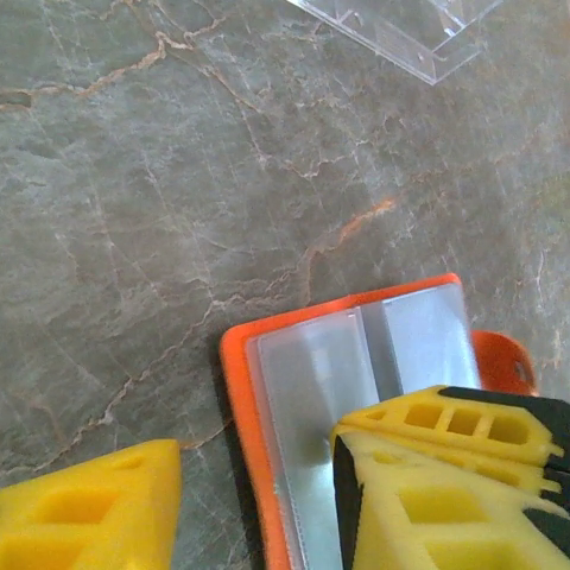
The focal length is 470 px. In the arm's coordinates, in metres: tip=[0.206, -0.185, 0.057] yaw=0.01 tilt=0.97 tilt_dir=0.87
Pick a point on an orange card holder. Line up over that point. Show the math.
Orange card holder: at (318, 368)
Spot straight below the gripper: (138, 443)
Gap right in the picture ≈ 0.060 m
Gap up in the picture ≈ 0.021 m
Picture right, in the arm's axes = (cos(yaw), sin(yaw)) = (cos(0.01), sin(0.01)) = (1.000, 0.010)
Picture up, in the arm's axes = (-sin(yaw), cos(yaw)) = (-0.010, 1.000)
Move = gap right × picture right + gap up × picture up = 0.060 × (1.000, 0.010) + 0.021 × (-0.010, 1.000) = (0.060, 0.022) m
New position = tip + move = (0.206, -0.185) + (0.060, 0.022) = (0.266, -0.163) m
Distance to move = √(0.060² + 0.022²) = 0.064 m
Lined up already (within 0.02 m)? 0.064 ≥ 0.02, so no
